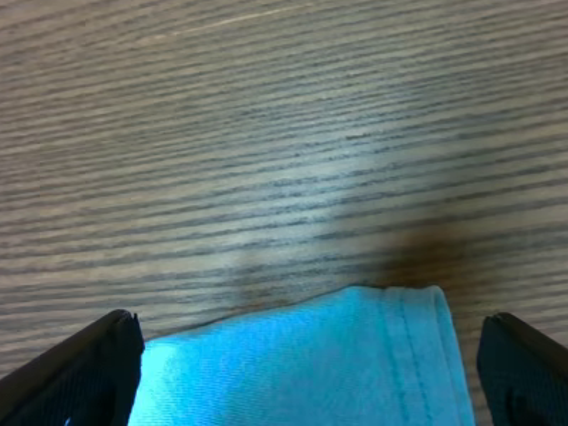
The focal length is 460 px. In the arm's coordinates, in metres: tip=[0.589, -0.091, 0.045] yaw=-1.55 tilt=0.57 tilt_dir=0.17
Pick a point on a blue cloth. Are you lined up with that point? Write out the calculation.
Blue cloth: at (343, 359)
Going straight down, the gripper lands at: (324, 302)
Offset right in the image ~ 0.006 m
Offset up in the image ~ -0.016 m
Image right, in the arm's axes = (cos(yaw), sin(yaw)) = (cos(-1.55), sin(-1.55)) = (0.021, -1.000)
Image up, in the arm's axes = (-sin(yaw), cos(yaw)) = (1.000, 0.021)
Move = offset right * image right + offset up * image up = 0.006 * (0.021, -1.000) + (-0.016) * (1.000, 0.021) = (-0.016, -0.006) m
Target = tip + move = (0.589, -0.091) + (-0.016, -0.006) = (0.573, -0.097) m
Distance to move = sqrt((-0.016)**2 + (-0.006)**2) = 0.017 m
Lined up (within 0.02 m)? 0.017 < 0.02, so yes
